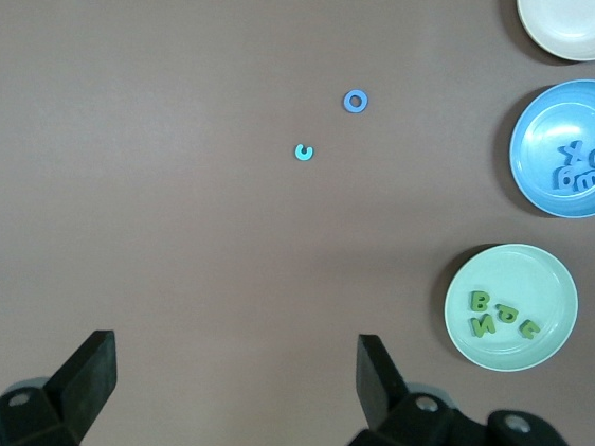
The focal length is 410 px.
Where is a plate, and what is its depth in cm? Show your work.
Position in the image: (521, 279)
Endpoints: (445, 307), (577, 307)
Span in pixels = 577 − 445 = 132 px
Actual span ≈ 20.0 cm
Depth = focal length × actual span ÷ span in pixels = 410 × 20.0 ÷ 132 = 62.1 cm
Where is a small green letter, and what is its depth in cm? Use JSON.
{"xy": [479, 298], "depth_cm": 62.4}
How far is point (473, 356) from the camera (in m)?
0.623
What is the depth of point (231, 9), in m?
0.596
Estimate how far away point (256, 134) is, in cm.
61.4
